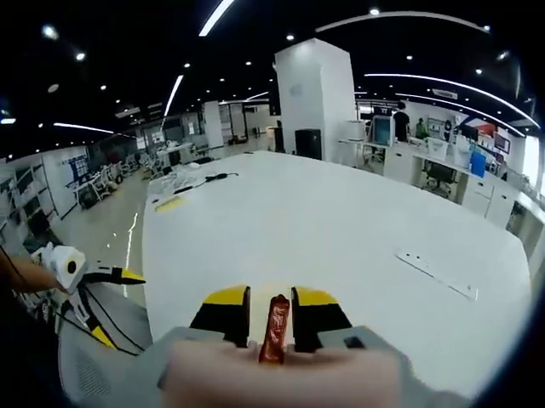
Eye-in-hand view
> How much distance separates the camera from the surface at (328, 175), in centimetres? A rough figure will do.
About 95 centimetres
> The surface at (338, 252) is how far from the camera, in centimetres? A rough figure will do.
About 43 centimetres
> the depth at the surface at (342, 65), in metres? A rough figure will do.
About 2.28 metres
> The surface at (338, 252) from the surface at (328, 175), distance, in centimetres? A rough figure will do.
About 62 centimetres
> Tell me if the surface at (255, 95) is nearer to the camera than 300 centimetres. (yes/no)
No
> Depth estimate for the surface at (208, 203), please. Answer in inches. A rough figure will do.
About 30 inches
